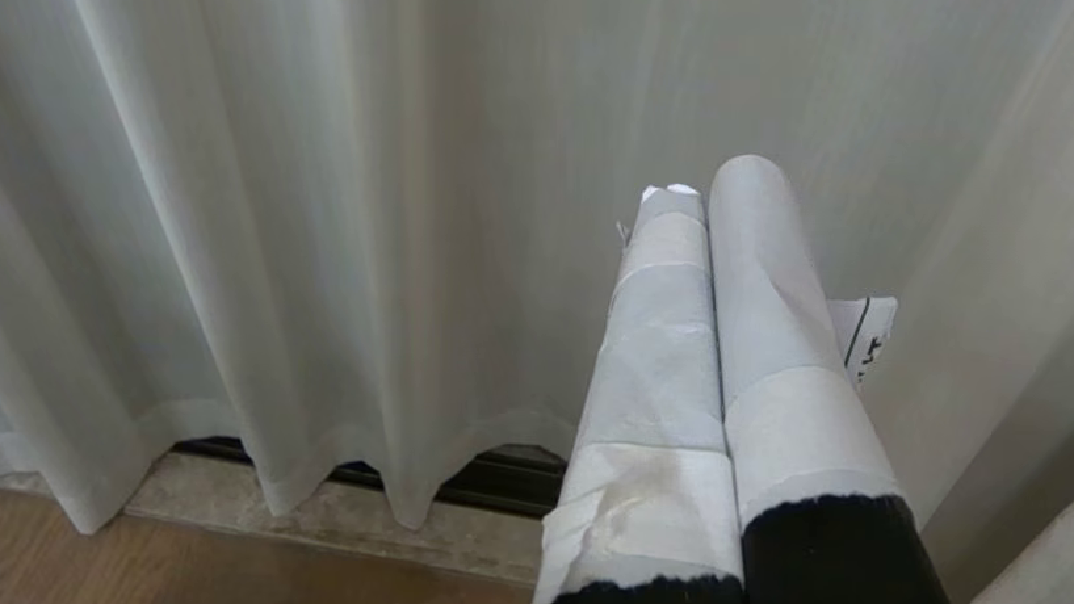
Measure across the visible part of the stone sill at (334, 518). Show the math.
Physical size: about 7.2 cm
Edge pixels: (329, 548), (341, 484)
Apparent size = sqrt((341 - 329)^2 + (548 - 484)^2) = 65 px
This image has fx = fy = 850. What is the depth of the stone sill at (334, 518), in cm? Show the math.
Distance from the camera = focal length * physical size / apparent size = 850 * 7.2 / 65 = 94.2 cm
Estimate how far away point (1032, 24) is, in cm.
51.0
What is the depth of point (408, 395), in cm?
79.5
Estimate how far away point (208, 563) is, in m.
0.926
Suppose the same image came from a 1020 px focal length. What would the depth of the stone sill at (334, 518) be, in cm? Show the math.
Distance from the camera = focal length * physical size / apparent size = 1020 * 7.2 / 65 = 113.0 cm
